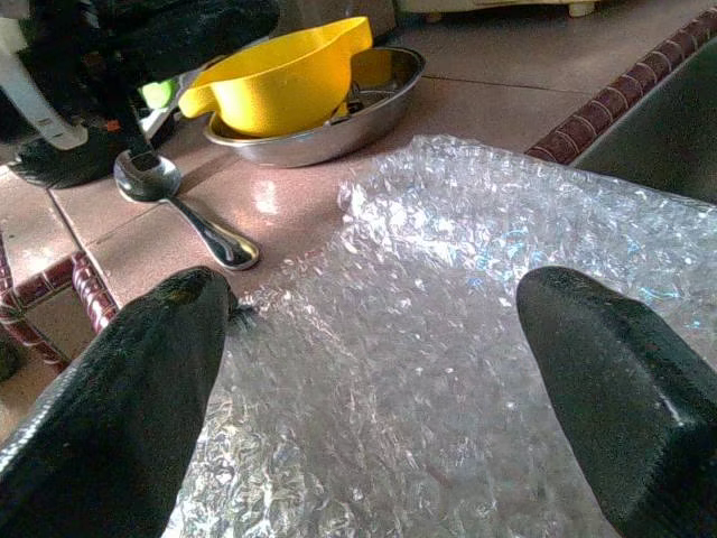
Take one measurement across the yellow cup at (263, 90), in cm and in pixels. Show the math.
True size ≈ 12.3 cm
Edge pixels: (184, 114), (350, 66)
Apparent size = √((350 - 184)² + (114 - 66)²) = 173 px
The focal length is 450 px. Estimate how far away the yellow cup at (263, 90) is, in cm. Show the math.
Distance = focal length · true size / apparent size = 450 · 12.3 / 173 = 32.0 cm
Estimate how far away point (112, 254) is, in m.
0.284
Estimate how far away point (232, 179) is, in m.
0.320
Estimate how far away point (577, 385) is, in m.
0.077
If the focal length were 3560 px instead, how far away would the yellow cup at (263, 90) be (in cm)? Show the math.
Distance = focal length · true size / apparent size = 3560 · 12.3 / 173 = 253.1 cm
